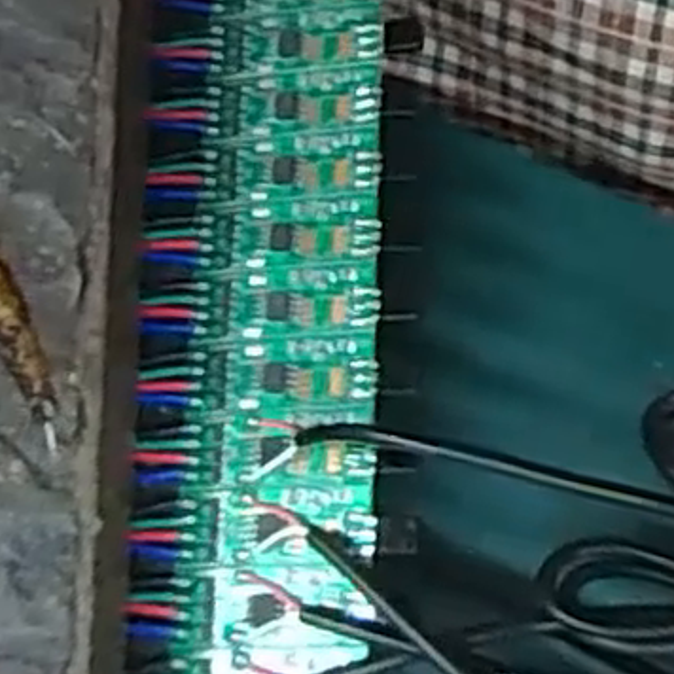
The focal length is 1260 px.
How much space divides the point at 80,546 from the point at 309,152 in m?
0.074

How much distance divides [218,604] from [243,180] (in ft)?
0.230

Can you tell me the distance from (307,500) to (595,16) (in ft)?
0.407

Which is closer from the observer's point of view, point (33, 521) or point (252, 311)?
point (33, 521)

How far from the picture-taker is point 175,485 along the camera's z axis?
8.39 inches

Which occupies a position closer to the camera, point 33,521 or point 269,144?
point 33,521

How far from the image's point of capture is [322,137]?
0.715 ft

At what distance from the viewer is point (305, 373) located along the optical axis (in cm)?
21.0

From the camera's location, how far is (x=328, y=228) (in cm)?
21.4

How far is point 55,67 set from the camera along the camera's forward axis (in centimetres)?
21.0

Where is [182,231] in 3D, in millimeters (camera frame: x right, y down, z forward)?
(-26, -18, 222)

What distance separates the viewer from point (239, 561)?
20.6 centimetres

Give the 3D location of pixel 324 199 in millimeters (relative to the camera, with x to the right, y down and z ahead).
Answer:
(-2, -23, 216)

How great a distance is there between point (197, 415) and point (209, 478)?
0.42 inches

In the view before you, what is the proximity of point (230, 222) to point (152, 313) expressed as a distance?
20 mm

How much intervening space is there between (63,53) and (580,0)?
11.1 cm

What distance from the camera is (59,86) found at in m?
0.210

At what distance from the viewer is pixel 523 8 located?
26.8 centimetres

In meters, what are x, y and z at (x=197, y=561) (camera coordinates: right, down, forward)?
(-0.021, 0.035, 0.209)

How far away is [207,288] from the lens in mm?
219
